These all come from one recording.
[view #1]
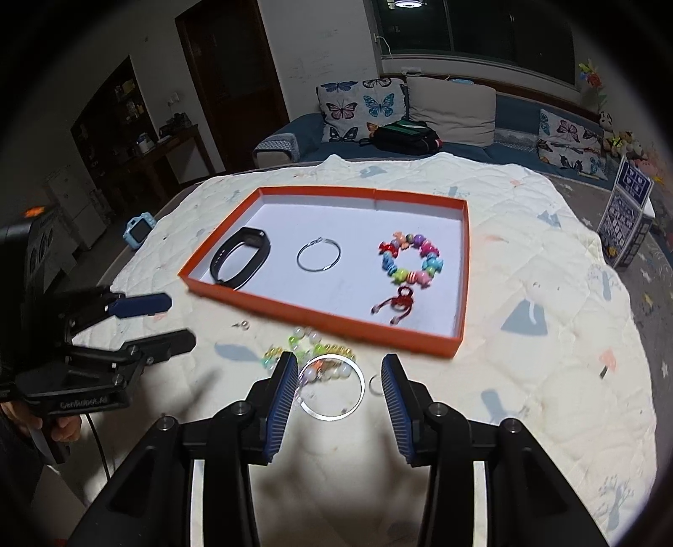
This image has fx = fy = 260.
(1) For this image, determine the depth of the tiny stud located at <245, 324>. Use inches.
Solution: 9.4 inches
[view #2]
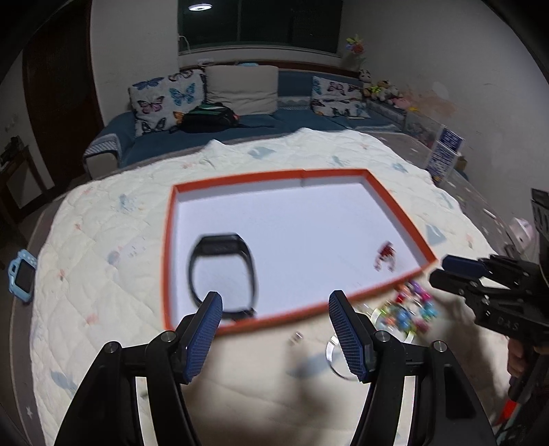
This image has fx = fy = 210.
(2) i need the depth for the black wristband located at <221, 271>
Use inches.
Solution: 8.2 inches
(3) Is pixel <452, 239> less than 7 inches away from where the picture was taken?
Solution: no
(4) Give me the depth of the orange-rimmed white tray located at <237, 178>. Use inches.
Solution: 10.7 inches
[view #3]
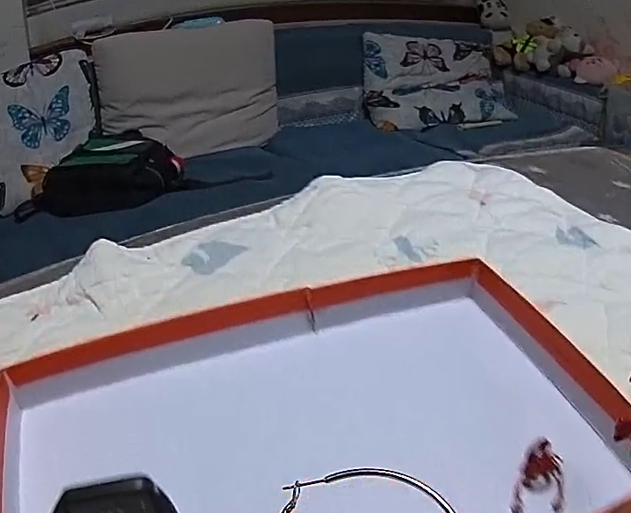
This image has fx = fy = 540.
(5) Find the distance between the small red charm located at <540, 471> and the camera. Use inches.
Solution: 8.7 inches
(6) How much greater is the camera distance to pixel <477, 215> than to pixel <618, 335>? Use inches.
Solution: 5.8 inches
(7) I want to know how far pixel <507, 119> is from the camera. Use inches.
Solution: 80.9 inches
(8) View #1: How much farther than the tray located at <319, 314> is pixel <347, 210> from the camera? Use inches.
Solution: 5.3 inches
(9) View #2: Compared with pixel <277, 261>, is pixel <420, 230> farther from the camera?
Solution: yes
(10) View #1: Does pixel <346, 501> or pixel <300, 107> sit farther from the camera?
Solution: pixel <300, 107>
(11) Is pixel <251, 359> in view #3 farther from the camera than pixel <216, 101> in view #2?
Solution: no
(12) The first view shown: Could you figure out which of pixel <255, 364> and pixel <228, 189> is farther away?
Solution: pixel <228, 189>
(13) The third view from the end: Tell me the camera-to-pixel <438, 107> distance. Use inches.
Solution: 50.4 inches
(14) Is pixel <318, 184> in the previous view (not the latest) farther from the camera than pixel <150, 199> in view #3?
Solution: no
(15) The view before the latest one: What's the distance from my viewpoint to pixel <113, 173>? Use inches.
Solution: 13.8 inches
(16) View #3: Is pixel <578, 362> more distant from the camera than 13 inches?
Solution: no
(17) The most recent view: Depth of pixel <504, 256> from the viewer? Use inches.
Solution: 15.6 inches
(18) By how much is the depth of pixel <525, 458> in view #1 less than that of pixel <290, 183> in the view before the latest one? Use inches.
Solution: 9.8 inches
